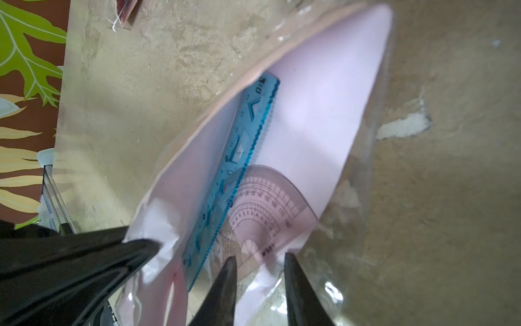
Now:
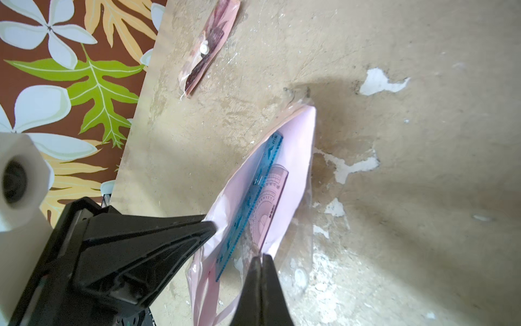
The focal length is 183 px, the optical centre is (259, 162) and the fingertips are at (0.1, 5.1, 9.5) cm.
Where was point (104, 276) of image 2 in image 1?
out of view
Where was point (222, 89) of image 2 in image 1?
[172, 10]
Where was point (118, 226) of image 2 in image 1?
out of view
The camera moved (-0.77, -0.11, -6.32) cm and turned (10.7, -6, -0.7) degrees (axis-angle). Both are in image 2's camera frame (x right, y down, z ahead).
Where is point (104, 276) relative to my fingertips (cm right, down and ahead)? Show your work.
In image 1: out of view, so can't triangulate
Depth ≈ 10.7 cm
Right of the camera ≈ -9.1 cm
Down from the camera ≈ 6.3 cm
Offset = (right, down, depth) − fingertips = (-9.1, 6.3, 10.7) − (0.1, 5.1, 9.5) = (-9.2, 1.2, 1.2) cm
Between the fingers? no
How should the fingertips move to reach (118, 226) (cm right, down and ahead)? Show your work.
In image 1: out of view, so can't triangulate
Depth ≈ 12.9 cm
Right of the camera ≈ -10.0 cm
Down from the camera ≈ 4.2 cm
Offset = (right, down, depth) − fingertips = (-10.0, 4.2, 12.9) − (0.1, 5.1, 9.5) = (-10.1, -0.9, 3.4) cm
Between the fingers? no
